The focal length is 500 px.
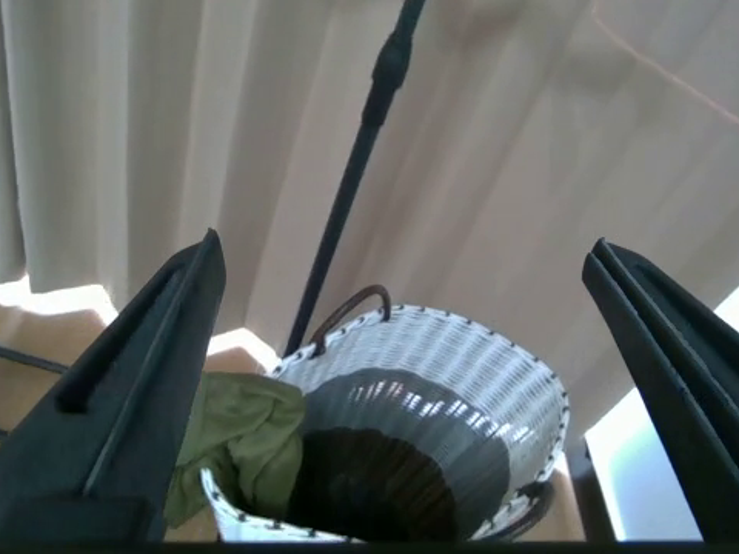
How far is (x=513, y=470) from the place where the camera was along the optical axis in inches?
30.55

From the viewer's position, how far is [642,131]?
32.50 inches

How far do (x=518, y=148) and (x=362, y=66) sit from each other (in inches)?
11.65

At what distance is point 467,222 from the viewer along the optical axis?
3.120 feet

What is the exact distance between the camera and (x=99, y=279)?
3.505ft

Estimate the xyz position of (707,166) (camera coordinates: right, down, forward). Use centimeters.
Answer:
(58.4, -19.0, 85.7)

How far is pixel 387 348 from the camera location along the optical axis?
83.1cm

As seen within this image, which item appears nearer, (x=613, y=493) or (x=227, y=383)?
(x=227, y=383)

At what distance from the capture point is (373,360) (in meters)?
0.835

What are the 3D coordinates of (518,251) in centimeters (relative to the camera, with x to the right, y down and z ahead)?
(29.5, -5.0, 99.4)

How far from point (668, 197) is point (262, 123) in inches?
28.83

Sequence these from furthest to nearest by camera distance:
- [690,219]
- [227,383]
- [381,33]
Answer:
[690,219] > [381,33] > [227,383]

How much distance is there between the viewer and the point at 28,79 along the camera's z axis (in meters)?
0.785

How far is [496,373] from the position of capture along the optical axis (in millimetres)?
804

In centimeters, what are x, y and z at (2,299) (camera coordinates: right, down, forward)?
(-74.1, 4.5, 100.3)

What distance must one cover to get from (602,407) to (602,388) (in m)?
0.042

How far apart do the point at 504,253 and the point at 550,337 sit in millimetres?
279

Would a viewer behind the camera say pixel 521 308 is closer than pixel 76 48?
No

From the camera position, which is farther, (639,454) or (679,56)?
(639,454)

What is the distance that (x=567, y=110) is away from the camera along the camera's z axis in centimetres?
80.8

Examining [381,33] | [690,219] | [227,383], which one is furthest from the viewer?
[690,219]

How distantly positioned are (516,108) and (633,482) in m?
0.779

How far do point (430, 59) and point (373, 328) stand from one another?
420 mm
